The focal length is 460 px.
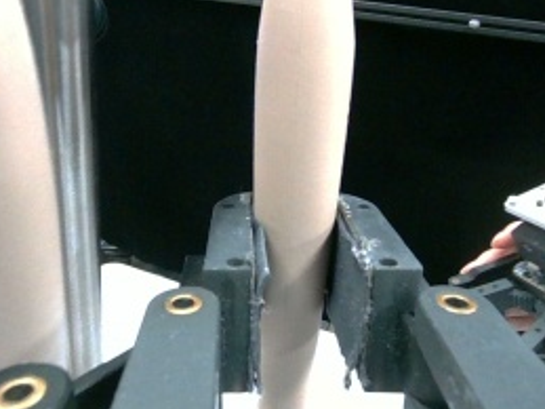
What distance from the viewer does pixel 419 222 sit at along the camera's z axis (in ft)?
3.923

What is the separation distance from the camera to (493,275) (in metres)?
0.323

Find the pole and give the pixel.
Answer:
(62, 157)

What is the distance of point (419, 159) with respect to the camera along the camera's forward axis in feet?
3.737

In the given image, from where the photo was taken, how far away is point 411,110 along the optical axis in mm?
1102

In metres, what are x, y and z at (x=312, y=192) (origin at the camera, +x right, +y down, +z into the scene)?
(0.008, -0.002, 0.089)

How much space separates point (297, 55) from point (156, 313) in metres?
0.048

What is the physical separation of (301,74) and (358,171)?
3.735ft

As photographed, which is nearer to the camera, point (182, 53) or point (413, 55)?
point (413, 55)

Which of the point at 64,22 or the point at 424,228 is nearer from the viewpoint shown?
the point at 64,22

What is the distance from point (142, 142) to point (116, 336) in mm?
913

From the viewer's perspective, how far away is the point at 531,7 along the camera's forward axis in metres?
0.967

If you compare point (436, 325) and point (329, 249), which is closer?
point (436, 325)

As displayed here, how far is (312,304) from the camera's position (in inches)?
3.97

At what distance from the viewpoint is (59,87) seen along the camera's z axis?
3.95 inches

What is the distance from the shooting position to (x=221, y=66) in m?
1.194

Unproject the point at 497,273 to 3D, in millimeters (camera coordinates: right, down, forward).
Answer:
(155, 47, 322)

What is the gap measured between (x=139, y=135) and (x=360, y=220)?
1339 mm
